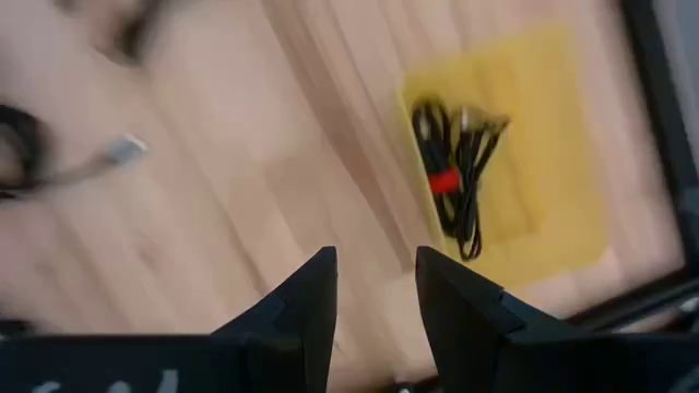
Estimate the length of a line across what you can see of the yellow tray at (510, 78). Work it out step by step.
True size ≈ 23.2 cm
Opposite edges: (480, 49), (524, 283)
Size in pixels = √((524 - 480)² + (283 - 49)²) = 238 px
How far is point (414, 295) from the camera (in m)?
0.35
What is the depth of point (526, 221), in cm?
34.5
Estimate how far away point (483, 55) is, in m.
0.31
